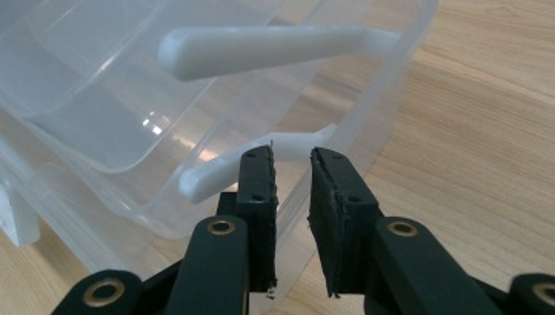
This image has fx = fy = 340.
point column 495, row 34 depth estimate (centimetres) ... 25.7
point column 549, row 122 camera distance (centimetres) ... 21.6
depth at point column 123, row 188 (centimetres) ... 23.7
